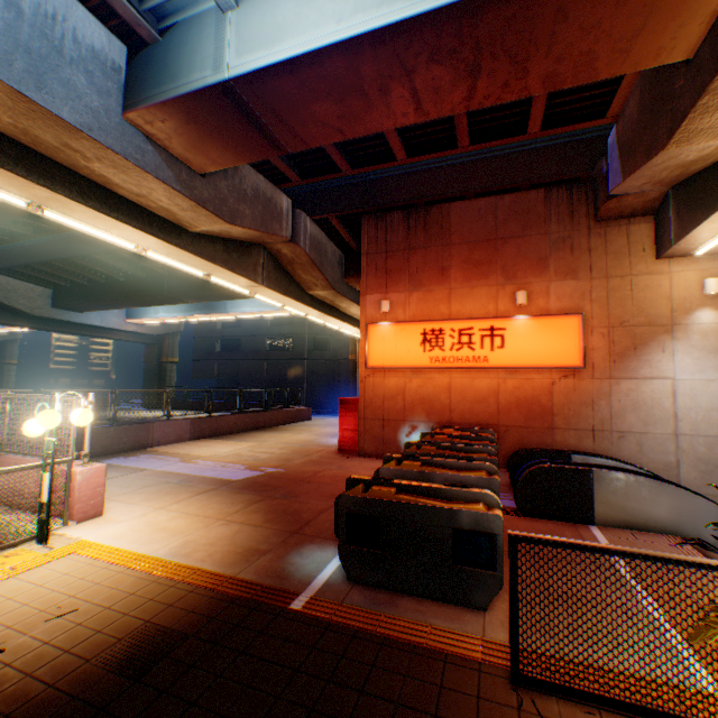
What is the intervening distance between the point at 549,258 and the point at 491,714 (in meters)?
11.4

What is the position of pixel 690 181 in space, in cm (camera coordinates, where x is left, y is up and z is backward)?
(-770, 413, -834)

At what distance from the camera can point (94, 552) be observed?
202 inches

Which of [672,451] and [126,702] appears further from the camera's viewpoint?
[672,451]

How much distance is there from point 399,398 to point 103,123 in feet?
33.6

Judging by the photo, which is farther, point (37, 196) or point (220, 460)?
point (220, 460)

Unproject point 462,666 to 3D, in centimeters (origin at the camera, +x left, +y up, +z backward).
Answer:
(-91, -271, -316)

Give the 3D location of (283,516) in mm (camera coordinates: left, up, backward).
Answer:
(1411, -2938, -6691)

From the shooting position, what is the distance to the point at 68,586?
429 centimetres

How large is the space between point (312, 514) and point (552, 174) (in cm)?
1218

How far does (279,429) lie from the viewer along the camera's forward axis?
20.1 meters

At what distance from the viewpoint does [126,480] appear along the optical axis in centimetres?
895

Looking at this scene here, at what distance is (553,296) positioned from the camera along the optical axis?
36.3 feet

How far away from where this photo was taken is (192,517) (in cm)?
655

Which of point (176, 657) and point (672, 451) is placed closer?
point (176, 657)

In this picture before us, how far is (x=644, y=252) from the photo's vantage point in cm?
1033

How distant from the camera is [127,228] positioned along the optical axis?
28.8 ft

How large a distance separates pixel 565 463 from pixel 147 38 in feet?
37.5

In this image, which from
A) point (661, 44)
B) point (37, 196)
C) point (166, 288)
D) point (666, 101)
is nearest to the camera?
point (661, 44)

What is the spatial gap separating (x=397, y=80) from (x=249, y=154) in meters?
3.74

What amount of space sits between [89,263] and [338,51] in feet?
70.2

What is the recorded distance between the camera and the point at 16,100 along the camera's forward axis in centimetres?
563

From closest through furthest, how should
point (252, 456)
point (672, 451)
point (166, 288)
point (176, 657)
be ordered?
point (176, 657) < point (672, 451) < point (252, 456) < point (166, 288)
